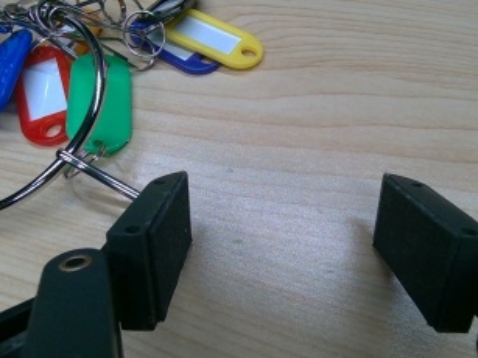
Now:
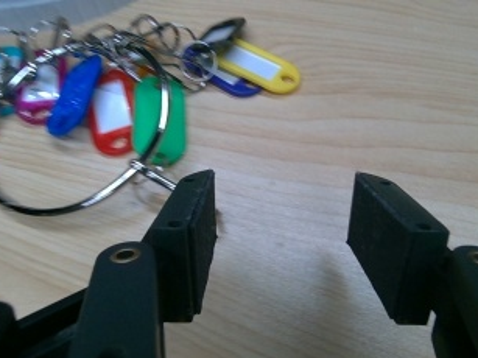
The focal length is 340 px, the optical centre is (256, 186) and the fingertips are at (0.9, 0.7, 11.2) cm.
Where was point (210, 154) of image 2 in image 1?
[160, 141]
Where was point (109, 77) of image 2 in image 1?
[42, 55]
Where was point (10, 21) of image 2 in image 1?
out of view
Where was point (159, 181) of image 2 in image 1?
[93, 173]
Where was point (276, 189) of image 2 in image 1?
[234, 177]
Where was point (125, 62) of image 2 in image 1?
[58, 36]
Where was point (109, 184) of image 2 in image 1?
[36, 179]
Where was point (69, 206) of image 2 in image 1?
out of view
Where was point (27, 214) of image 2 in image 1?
out of view
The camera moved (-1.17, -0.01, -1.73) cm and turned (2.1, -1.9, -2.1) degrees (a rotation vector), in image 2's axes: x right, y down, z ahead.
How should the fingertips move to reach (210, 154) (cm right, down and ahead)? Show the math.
In image 1: (160, 141)
Lens distortion: small
Without the rotation = (160, 141) rotated by (-2.1, 1.9, 2.1) degrees = (174, 151)
Shift in x = 174 - 210 = -36 px
Pixels from centre = 174 - 256 = -82 px
Depth = (focal length · move right - pixels from centre · move ahead) / shift = (340 · (-1.17) - (-82) · (-1.73)) / (-36) = (-397.8 - 141.86) / (-36) = -539.66 / (-36) = 15.0 cm
Right of the camera = (x - centre x) · depth / focal length = (210 - 256) · 15.0 / 340 = -2.0 cm
Down from the camera = (y - centre y) · depth / focal length = (154 - 186) · 15.0 / 340 = -1.4 cm
From the fingertips = (right, down, depth) - fingertips = (-2.0, -1.4, 15.0) - (0.9, 0.7, 11.2) = (-2.9, -2.1, 3.8) cm
Is that point where the fingertips would close? no
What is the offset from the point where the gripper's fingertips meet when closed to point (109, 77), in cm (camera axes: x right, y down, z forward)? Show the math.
In image 1: (42, 55)
Lens distortion: small
Without the rotation = (42, 55) rotated by (-2.1, 1.9, 2.1) degrees = (65, 64)
Shift in x = 65 - 109 = -44 px
Pixels from centre = 65 - 256 = -191 px
Depth = (focal length · move right - pixels from centre · move ahead) / shift = (340 · (-1.17) - (-191) · (-1.73)) / (-44) = (-397.8 - 330.43) / (-44) = -728.23 / (-44) = 16.6 cm
Right of the camera = (x - centre x) · depth / focal length = (109 - 256) · 16.6 / 340 = -7.2 cm
Down from the camera = (y - centre y) · depth / focal length = (77 - 186) · 16.6 / 340 = -5.3 cm
From the fingertips = (right, down, depth) - fingertips = (-7.2, -5.3, 16.6) - (0.9, 0.7, 11.2) = (-8.1, -6.0, 5.4) cm
Is that point where the fingertips would close? no
